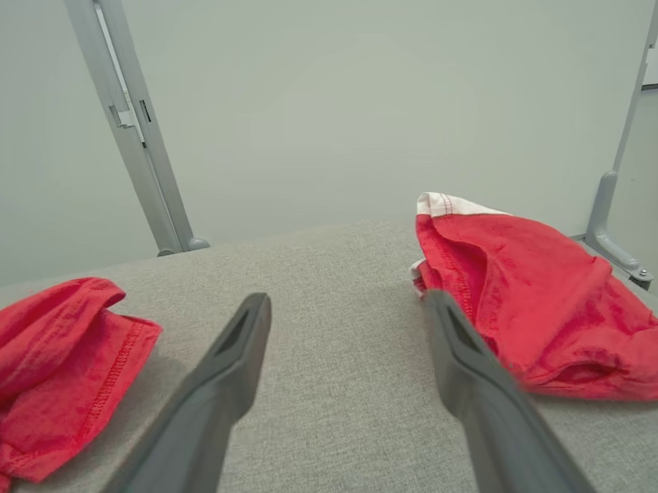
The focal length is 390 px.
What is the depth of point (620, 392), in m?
0.21
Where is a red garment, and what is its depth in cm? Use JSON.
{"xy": [572, 333], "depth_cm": 22.9}
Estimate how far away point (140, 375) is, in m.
0.27
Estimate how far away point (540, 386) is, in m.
0.21
